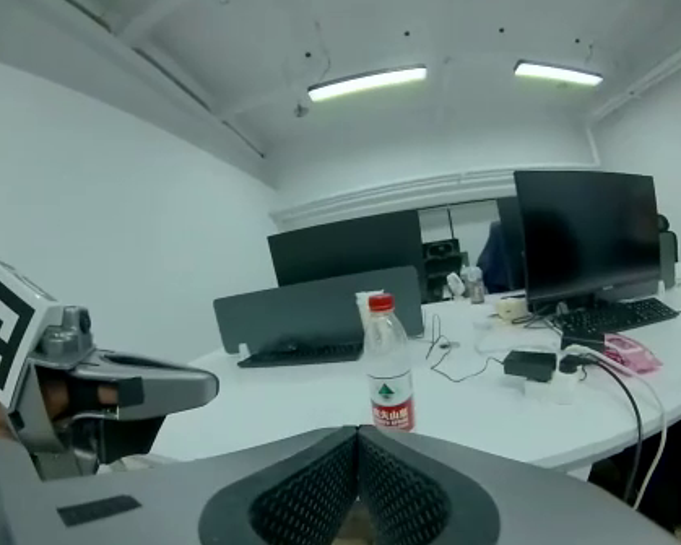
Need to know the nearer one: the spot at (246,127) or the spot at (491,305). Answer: the spot at (491,305)
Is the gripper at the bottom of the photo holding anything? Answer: No, its jaws are closed and don't appear to be holding anything.
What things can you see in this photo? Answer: Plastic bottle, monitors, keyboards, cables, black adapter, pink packet, white table, ceiling lights, grippers
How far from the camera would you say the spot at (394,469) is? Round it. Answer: approx. 0.07 meters
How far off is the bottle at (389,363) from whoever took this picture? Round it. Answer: approx. 0.29 meters
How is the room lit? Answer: Bright overhead tube lights
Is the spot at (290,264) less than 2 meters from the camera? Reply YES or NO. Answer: YES
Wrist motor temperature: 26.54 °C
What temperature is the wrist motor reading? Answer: 26.54 °C
